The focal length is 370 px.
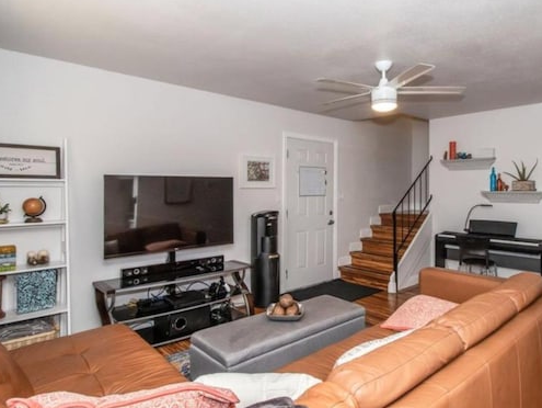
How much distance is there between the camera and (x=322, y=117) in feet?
17.1

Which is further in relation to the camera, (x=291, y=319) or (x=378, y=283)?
(x=378, y=283)

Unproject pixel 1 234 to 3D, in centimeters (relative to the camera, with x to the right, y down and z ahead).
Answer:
(-209, 23, 305)

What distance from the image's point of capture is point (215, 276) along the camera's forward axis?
3.79m

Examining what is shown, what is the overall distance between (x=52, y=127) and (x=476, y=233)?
196 inches

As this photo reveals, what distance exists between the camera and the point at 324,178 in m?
5.32

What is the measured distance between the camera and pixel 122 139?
356cm

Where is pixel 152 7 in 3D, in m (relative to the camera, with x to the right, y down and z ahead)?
(-0.68, -1.14, 2.19)

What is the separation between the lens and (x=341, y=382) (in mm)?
1089

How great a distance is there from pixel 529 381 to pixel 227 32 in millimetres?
2526

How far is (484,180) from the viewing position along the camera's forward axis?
5.04 m

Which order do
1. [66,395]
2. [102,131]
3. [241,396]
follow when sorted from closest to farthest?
[66,395] → [241,396] → [102,131]

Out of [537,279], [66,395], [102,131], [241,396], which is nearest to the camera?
[66,395]

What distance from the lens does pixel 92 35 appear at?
266 cm

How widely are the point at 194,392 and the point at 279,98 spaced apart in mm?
3625

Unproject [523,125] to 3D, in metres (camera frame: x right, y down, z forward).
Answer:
(3.25, -1.00, 4.62)

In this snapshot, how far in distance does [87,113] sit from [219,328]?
223 cm

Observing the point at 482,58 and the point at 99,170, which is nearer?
the point at 482,58

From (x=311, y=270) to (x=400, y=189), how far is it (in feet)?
8.24

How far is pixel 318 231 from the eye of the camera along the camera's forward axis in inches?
209

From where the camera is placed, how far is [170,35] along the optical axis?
8.54 feet

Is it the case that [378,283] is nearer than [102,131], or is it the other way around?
[102,131]

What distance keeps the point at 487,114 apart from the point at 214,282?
421 cm
